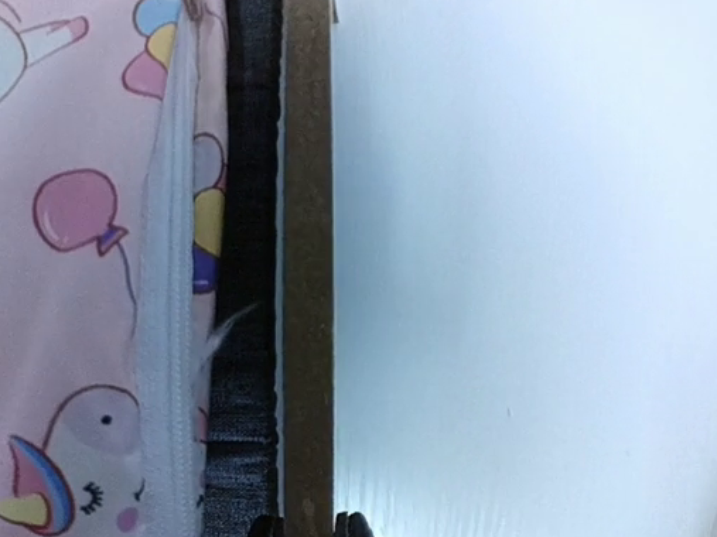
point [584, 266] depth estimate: 200 mm
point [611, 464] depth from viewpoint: 191 mm
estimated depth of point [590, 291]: 199 mm
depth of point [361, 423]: 189 mm
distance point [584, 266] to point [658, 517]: 133 mm
